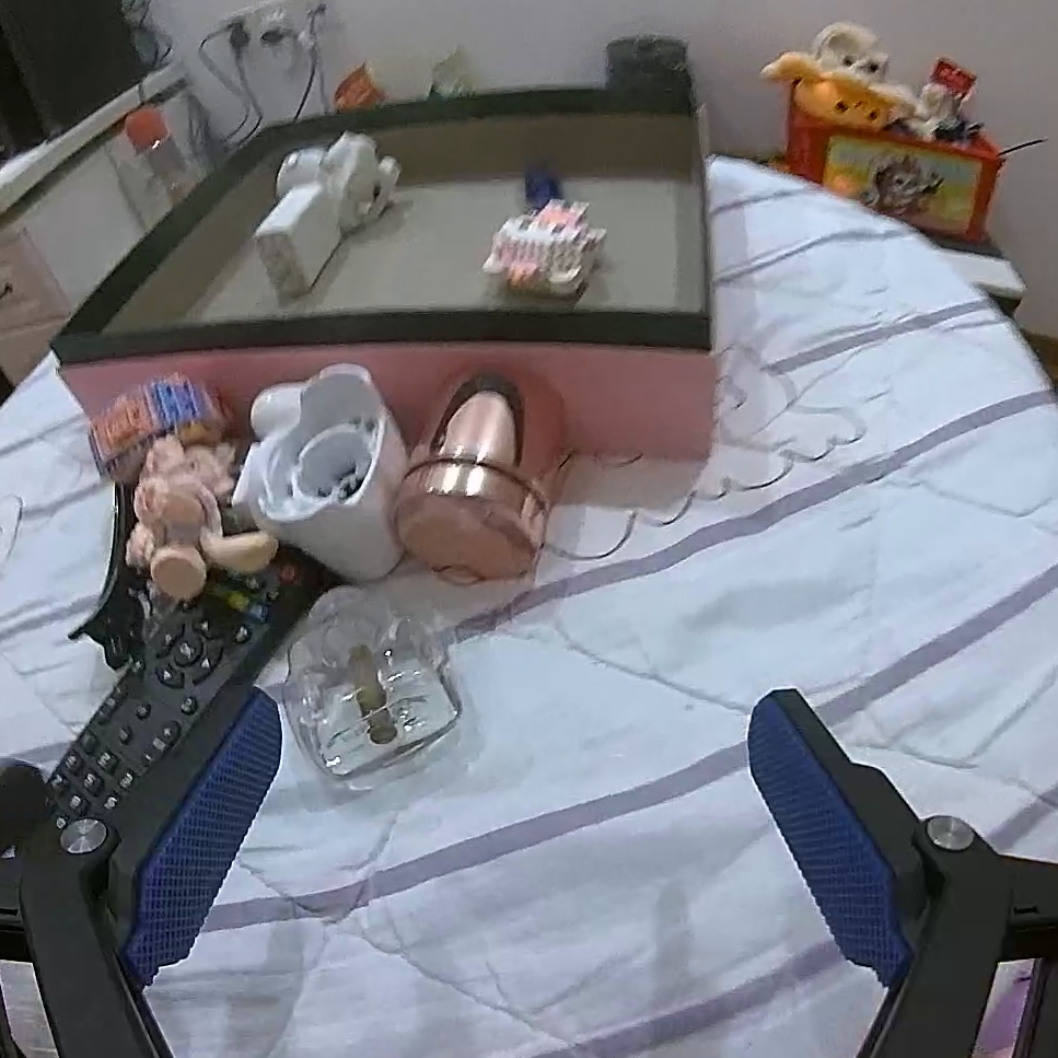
To centre the orange toy box at <891, 170> in the frame, would a right or left pan of the camera help? Answer: right
Which side, right or left, should the arm veer to avoid clipping the white striped cloth at <741, 646>? Answer: left
